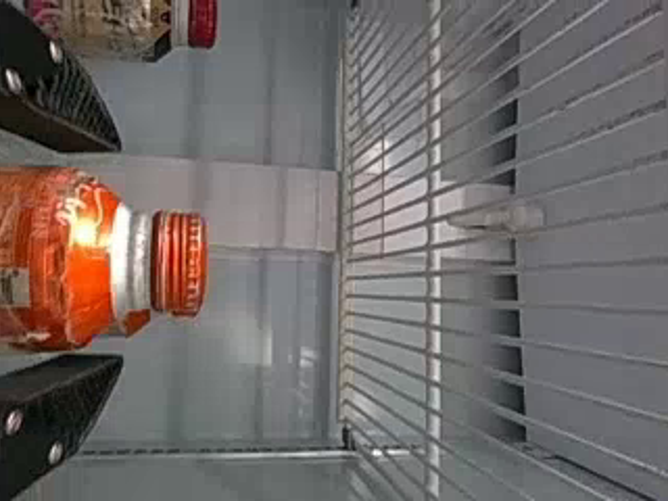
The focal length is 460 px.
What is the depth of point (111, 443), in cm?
40.6
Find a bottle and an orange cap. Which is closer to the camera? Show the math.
Bottle: at (34, 266), depth ≈ 13.2 cm
Orange cap: at (180, 257), depth ≈ 16.0 cm
Depths: 13.2 < 16.0
Answer: bottle
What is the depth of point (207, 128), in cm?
45.6
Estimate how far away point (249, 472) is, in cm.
36.8
